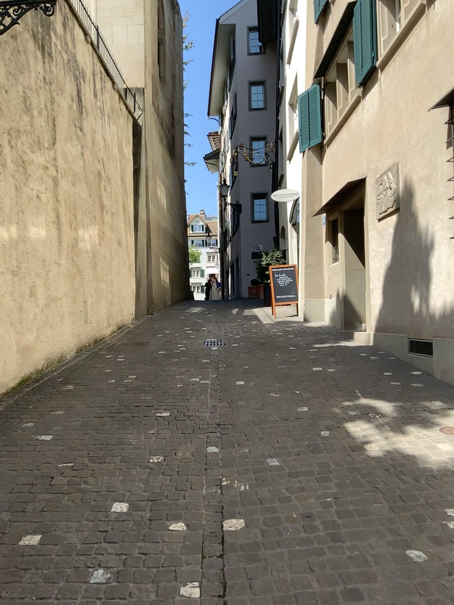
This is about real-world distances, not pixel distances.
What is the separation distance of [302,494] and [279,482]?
20cm

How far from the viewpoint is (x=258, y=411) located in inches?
179

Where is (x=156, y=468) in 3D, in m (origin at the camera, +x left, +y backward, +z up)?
(0.48, -3.40, -1.13)

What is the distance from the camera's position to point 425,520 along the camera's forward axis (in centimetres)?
267

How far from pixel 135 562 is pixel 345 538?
1.04 meters

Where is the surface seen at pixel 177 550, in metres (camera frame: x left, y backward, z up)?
(0.25, -2.49, -1.23)

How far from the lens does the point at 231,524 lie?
2705 millimetres

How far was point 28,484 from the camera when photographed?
315 cm

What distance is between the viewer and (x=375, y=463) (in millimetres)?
3373

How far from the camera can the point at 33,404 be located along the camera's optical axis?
4.79m

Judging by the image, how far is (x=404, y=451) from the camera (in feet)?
11.7

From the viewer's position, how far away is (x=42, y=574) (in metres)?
2.29

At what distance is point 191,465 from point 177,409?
1219mm

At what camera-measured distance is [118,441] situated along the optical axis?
151 inches

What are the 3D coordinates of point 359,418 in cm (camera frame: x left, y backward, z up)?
(-111, -425, -99)
